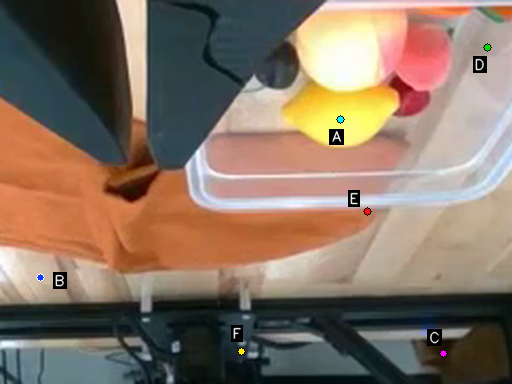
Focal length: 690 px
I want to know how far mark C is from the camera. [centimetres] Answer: 86.3
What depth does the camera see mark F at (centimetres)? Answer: 79.4
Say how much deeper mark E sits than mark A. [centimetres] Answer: 17.0
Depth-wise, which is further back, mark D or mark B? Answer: mark B
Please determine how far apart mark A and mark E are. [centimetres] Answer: 18.3
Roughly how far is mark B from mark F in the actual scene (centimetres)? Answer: 25.6
